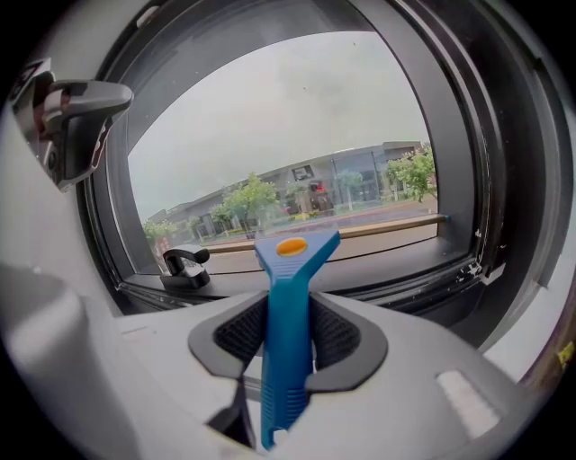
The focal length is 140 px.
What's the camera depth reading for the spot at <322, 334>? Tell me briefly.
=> 76 millimeters from the camera.
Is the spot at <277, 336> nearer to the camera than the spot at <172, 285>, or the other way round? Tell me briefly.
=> The spot at <277, 336> is nearer.
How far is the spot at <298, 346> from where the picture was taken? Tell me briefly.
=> Maybe 71 millimeters.
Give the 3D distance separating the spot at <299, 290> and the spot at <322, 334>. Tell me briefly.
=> Close to 35 millimeters.
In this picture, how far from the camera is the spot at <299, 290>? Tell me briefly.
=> I'd say 90 millimeters.
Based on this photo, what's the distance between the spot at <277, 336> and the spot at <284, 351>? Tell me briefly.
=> Straight line: 11 millimeters.
